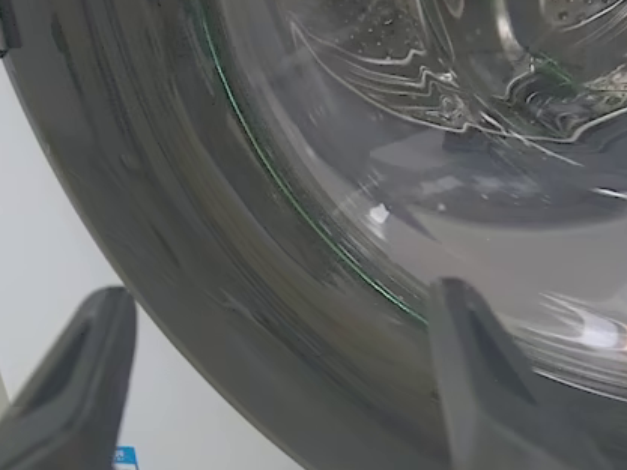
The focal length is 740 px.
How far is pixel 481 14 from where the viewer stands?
1.190 feet

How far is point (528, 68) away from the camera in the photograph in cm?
37.9

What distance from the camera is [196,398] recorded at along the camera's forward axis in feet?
1.494

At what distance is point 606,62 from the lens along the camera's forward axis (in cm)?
37.7

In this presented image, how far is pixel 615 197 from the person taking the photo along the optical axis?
38.1cm

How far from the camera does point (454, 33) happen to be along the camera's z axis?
36.7cm

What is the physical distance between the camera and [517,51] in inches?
14.74

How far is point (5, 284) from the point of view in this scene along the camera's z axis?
1.350 feet
